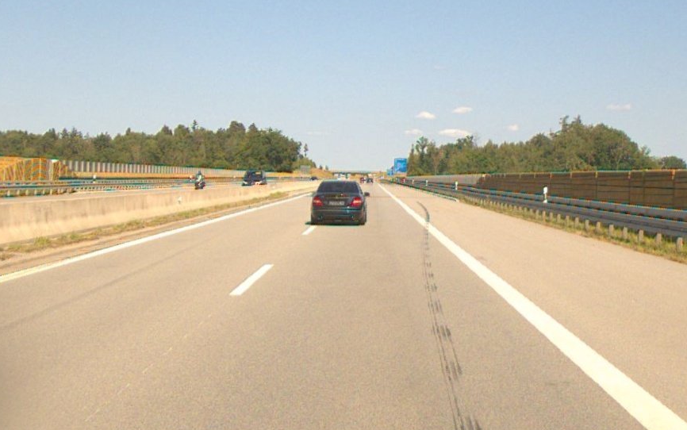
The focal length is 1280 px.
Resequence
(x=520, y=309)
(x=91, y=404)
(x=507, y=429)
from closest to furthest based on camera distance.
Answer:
(x=507, y=429) < (x=91, y=404) < (x=520, y=309)

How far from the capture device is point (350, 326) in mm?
13355

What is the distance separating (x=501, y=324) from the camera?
13.8 m

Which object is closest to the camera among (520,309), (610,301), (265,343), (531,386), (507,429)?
(507,429)

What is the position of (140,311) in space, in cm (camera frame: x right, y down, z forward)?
(-228, 104, 1470)

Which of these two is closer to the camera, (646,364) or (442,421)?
(442,421)

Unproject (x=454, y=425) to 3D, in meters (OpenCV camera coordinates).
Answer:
(0.69, 1.25, 7.96)

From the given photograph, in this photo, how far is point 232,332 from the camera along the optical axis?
12800mm

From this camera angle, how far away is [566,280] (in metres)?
19.6

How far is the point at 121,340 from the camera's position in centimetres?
1203

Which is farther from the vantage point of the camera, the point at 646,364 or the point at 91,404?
the point at 646,364

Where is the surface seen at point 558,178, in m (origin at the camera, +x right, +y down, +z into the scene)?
(9.50, -1.56, 56.34)

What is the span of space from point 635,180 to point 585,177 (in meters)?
9.24

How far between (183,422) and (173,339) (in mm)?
4062

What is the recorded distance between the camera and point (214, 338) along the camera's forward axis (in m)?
12.2

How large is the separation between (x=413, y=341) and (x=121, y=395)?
148 inches

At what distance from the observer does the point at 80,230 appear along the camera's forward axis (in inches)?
1252

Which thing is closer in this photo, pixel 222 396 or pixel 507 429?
pixel 507 429

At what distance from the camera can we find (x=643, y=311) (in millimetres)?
15082

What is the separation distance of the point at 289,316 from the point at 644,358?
14.9 ft

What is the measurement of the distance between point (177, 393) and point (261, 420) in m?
1.06

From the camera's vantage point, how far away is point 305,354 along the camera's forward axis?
1113 centimetres

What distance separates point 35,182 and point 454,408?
75088 millimetres
